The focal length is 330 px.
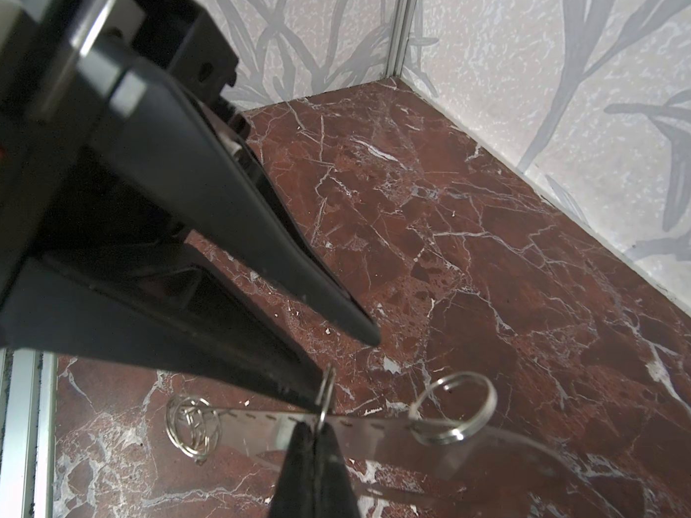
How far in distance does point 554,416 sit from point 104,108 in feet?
1.446

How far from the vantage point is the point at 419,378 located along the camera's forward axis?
377mm

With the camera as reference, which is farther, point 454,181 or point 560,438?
point 454,181

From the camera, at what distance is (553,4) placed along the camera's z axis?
51.0cm

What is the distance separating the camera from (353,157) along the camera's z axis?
0.595 metres

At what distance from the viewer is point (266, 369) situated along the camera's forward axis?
0.086 metres

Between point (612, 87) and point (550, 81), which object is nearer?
point (612, 87)

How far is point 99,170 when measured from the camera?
6.9cm

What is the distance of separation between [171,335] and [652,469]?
46.1cm

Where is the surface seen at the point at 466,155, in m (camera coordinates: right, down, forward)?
(0.212, -0.175, 0.625)

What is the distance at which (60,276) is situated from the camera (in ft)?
0.211

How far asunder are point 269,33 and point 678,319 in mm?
761

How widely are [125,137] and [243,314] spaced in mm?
64

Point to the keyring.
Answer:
[452,433]

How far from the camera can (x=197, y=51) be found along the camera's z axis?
3.32 inches

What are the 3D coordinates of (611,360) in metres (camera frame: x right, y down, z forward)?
(0.295, 0.105, 0.416)

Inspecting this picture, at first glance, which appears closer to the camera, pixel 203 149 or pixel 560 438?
pixel 203 149

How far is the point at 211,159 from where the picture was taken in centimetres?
6.7
